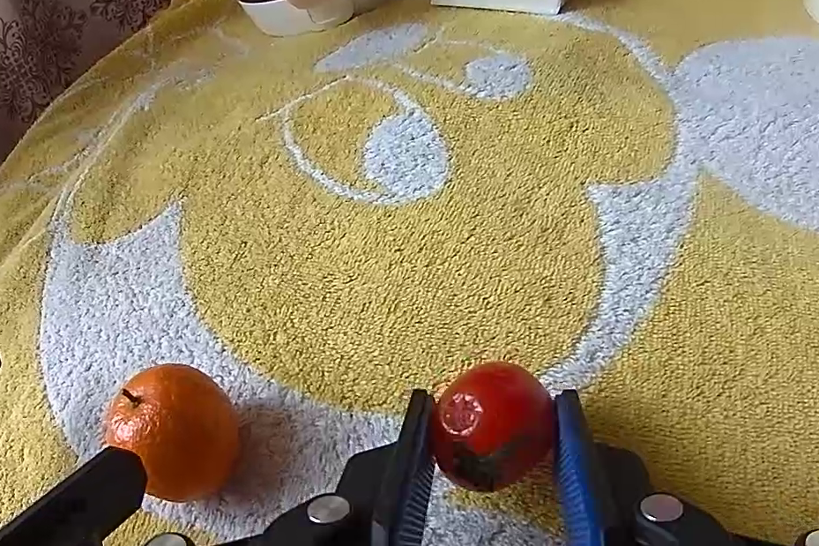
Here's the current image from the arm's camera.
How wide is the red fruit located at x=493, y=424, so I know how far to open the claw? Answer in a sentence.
My estimate is 0.028 m.
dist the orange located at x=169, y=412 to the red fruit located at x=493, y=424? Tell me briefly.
Roughly 0.084 m in a straight line.
